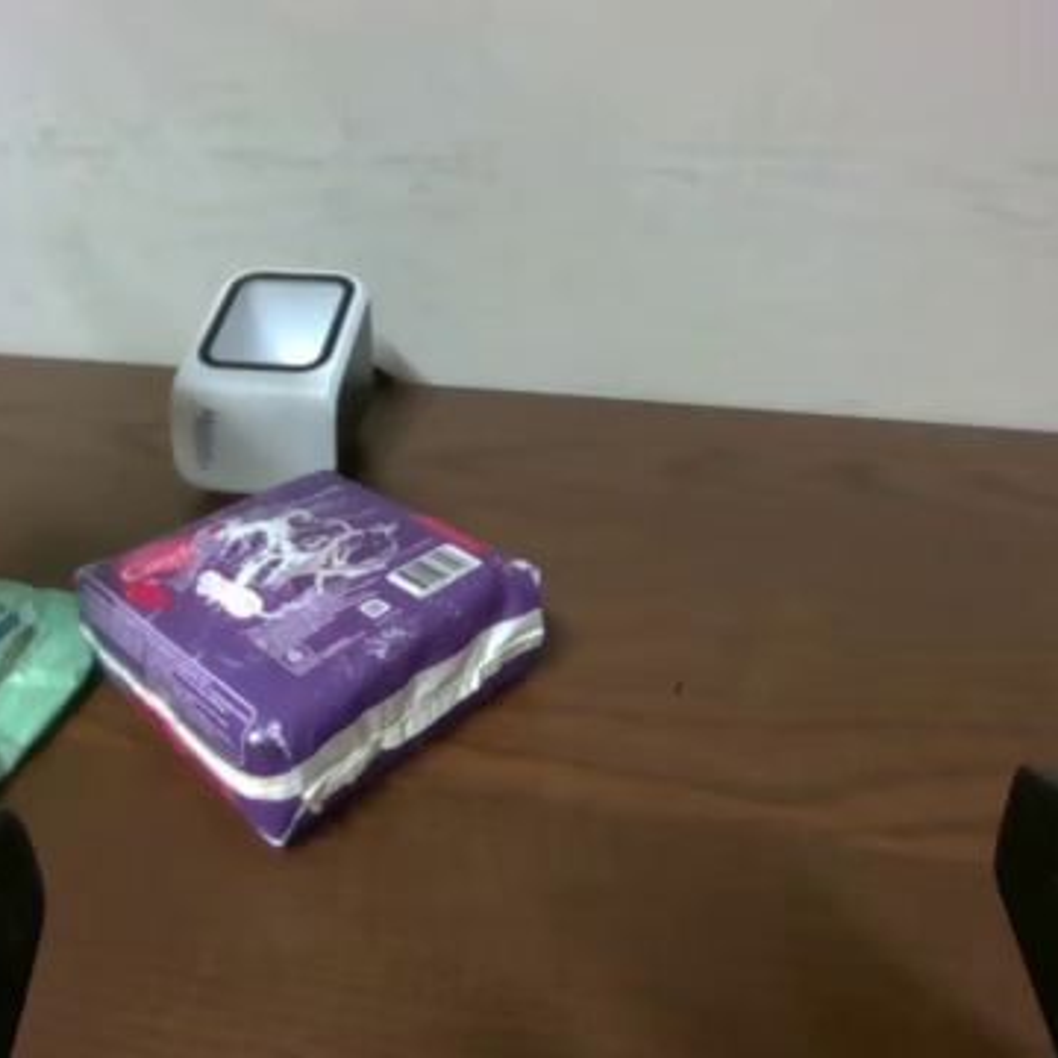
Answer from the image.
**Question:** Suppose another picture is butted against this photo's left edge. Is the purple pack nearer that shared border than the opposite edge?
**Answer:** yes

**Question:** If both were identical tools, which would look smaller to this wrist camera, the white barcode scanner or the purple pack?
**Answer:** the white barcode scanner

